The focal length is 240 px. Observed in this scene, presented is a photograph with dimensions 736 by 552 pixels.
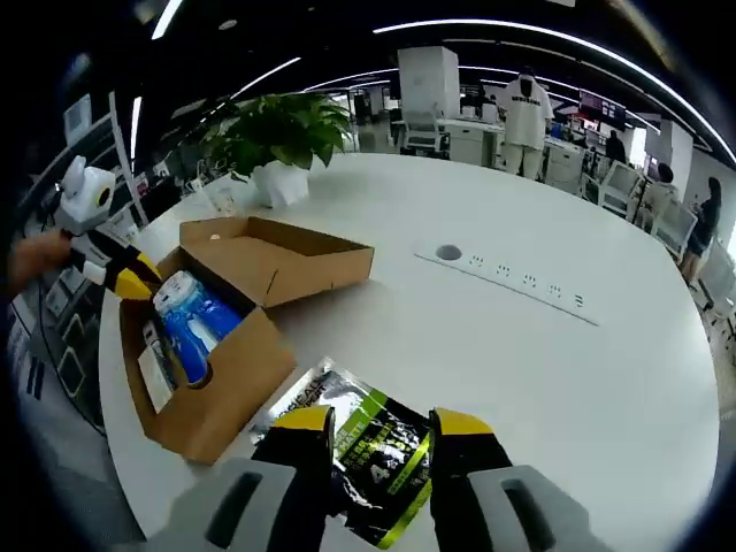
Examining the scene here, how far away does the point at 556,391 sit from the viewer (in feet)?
0.607

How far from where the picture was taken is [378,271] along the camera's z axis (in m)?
0.336

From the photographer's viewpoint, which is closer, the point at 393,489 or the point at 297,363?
the point at 393,489

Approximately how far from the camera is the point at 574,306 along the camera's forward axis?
0.844 ft

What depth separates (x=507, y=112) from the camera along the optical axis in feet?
5.380

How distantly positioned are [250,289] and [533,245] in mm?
428

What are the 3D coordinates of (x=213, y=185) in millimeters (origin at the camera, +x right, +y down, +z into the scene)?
(-1000, -663, 1086)

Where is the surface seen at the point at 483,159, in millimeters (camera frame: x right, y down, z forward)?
(1269, -1693, 2457)

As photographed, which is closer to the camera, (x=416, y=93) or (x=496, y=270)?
(x=496, y=270)

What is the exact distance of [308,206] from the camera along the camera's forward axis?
0.538 m

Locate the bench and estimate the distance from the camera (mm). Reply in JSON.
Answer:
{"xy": [541, 381], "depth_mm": 197}

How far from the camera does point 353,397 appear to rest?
20.8cm

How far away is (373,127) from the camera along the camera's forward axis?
4610mm

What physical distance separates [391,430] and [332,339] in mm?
118

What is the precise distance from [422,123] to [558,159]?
5.636 ft

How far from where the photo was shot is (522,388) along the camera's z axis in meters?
0.196

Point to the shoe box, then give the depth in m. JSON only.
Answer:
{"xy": [235, 374], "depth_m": 0.166}

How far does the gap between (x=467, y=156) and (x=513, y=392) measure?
10.004 feet

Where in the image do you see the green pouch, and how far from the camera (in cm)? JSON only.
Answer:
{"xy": [370, 439], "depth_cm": 17.8}

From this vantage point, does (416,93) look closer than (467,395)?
No
